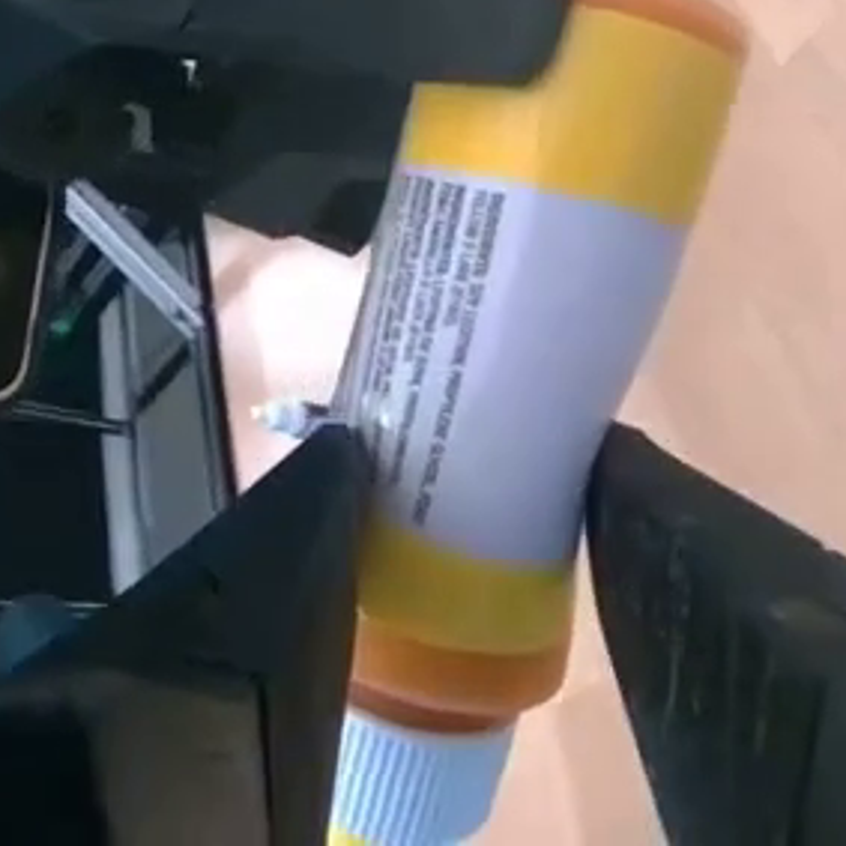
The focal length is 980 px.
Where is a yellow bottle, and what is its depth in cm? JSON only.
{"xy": [551, 171], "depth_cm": 9.2}
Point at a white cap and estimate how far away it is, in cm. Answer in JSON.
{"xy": [417, 781], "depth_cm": 10.6}
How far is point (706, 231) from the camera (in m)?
0.35
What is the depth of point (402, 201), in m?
0.10
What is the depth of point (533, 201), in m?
0.09
